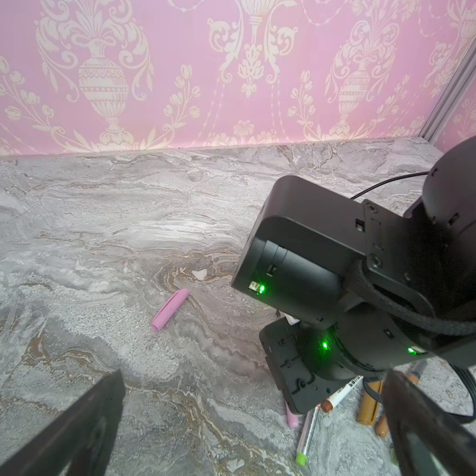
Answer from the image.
the pink pen located at (175,301) left/right of gripper: left
gripper advance to level with the pink pen located at (175,301) (cm): 20.5
